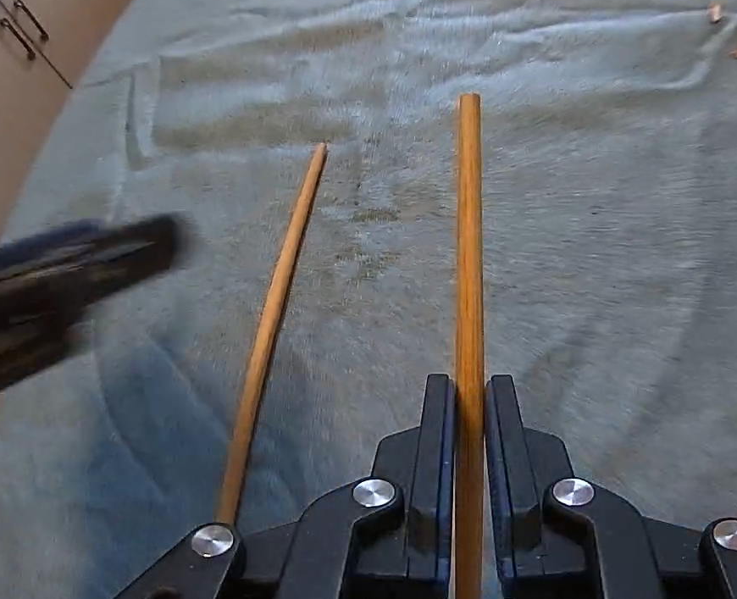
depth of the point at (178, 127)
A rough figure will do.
309 mm
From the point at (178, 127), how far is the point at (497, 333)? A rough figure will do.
240 mm
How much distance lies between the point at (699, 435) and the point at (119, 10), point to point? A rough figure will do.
1416 mm
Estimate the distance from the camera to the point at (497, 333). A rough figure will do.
202 mm
